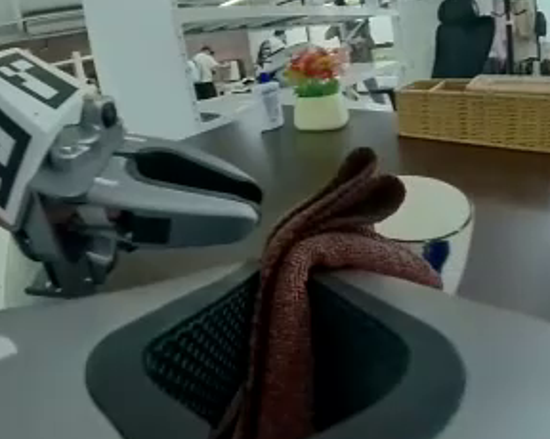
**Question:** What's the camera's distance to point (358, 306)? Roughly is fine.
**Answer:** 0.08 m.

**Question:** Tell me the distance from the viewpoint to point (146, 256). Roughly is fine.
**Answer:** 0.34 m.

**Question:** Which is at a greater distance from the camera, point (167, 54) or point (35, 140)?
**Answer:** Point (167, 54).

